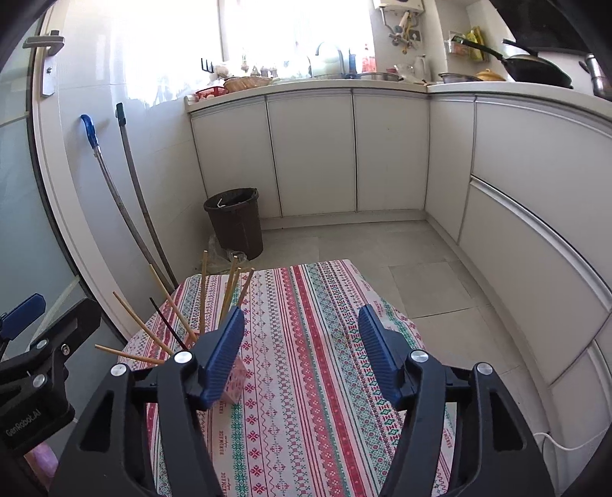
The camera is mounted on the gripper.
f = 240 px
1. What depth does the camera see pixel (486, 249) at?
26.6 inches
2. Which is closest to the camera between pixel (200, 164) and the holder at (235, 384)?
The holder at (235, 384)
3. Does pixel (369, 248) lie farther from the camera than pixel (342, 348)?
Yes
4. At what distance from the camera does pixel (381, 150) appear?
41.0 inches
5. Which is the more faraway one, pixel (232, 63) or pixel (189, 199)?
Pixel (232, 63)
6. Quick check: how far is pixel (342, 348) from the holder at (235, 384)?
7.4 inches
